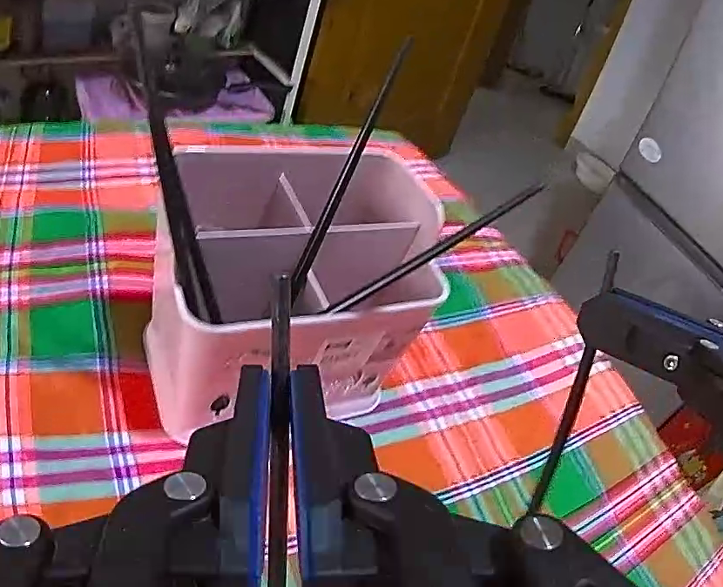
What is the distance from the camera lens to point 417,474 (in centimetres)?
33.1

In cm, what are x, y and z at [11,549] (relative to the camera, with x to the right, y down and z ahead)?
(-4.7, 3.8, 5.8)

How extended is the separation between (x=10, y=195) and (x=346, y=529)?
0.438 m

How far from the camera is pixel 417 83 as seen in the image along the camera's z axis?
186.9cm

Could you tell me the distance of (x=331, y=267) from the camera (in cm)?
29.8

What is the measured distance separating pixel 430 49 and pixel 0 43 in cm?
142.9

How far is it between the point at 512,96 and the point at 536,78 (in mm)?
420

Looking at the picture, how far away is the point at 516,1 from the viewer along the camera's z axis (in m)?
2.993

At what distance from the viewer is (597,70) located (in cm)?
269.5

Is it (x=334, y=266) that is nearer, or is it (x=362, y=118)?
(x=334, y=266)

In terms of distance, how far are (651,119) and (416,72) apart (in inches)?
39.93

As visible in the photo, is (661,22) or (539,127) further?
(539,127)

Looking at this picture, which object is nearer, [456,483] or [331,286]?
[331,286]

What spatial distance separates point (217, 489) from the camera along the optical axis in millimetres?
81

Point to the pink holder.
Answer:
(289, 354)

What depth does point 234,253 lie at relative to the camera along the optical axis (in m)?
0.257

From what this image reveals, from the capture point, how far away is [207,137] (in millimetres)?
540

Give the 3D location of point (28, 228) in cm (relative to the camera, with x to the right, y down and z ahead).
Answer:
(-25.3, -4.6, 35.0)
